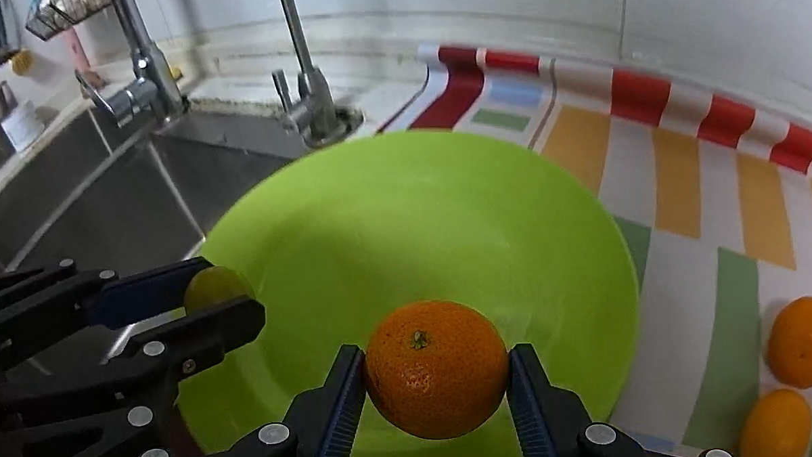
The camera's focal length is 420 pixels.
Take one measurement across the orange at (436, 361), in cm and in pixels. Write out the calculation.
Physical span ≈ 3.9 cm
Opposite edges: (436, 300), (436, 440)
Span in pixels = 440 - 300 = 140 px
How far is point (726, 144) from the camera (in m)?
0.25
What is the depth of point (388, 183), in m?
0.24
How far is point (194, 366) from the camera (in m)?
0.11
